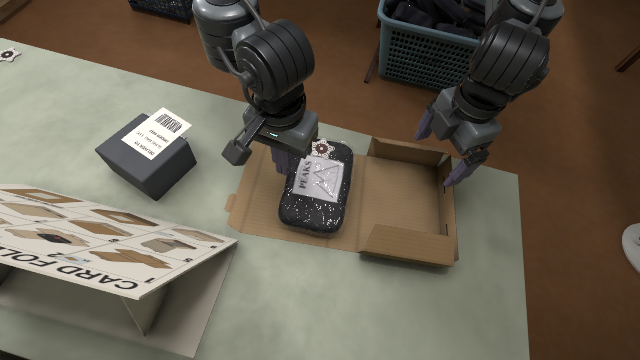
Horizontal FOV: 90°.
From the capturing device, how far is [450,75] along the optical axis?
6.182 feet

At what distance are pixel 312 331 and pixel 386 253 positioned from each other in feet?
0.576

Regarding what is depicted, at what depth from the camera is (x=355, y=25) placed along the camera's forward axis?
225.1 cm

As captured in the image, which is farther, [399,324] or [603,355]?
[603,355]

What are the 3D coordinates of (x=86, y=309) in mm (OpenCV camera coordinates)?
(-369, 205, 509)

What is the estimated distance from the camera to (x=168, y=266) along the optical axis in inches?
14.69

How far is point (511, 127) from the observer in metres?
1.889

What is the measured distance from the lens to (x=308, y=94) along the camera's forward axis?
6.175 ft

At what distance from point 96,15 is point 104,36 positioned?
0.746ft

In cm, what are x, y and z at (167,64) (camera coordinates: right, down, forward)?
(-90.2, -68.3, 190.6)

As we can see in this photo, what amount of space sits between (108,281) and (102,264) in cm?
4.5

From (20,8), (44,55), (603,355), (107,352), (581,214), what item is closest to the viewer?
(107,352)

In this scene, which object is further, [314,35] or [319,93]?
[314,35]

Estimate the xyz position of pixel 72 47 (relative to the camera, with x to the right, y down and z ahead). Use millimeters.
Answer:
(-1466, -785, 1909)

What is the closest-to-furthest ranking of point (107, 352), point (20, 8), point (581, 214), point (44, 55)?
1. point (107, 352)
2. point (44, 55)
3. point (581, 214)
4. point (20, 8)

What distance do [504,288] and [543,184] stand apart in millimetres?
1409

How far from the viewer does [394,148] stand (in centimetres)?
68.4

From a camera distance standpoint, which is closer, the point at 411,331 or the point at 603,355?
the point at 411,331

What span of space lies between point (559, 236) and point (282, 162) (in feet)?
5.349

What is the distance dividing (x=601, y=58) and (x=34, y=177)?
3185 millimetres

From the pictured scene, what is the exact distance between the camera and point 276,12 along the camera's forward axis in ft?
7.377

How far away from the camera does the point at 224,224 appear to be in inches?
23.72

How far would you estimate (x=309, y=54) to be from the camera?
1.137ft
